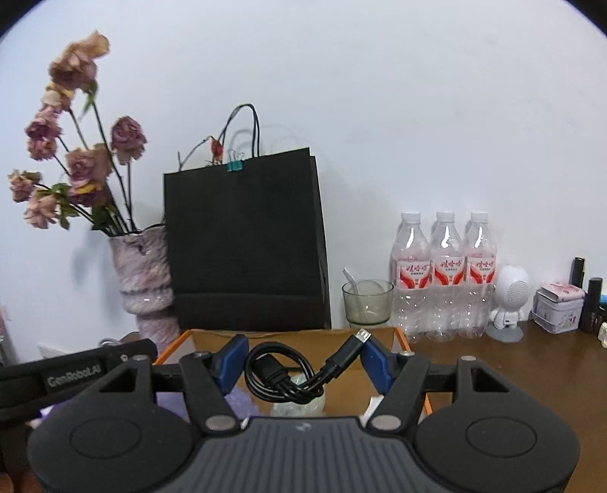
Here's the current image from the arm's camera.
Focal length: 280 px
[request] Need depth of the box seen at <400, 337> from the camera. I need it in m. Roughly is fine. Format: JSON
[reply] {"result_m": 0.36}
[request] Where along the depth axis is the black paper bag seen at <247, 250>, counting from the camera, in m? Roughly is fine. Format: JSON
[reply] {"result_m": 0.40}
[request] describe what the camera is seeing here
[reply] A gripper holds a coiled cable over an open box on a brown table, with flowers in a vase, a black bag, a glass, plastic bottles and a small white fan against a white wall.
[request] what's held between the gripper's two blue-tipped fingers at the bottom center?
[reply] It's a coiled black cable with a plug connector on the end.
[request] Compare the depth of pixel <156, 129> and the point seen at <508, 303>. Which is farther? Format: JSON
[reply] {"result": "pixel <156, 129>"}
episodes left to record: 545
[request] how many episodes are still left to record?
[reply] 545 episodes
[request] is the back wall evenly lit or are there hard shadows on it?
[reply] The wall is fairly evenly lit, with only soft, faint shadows.
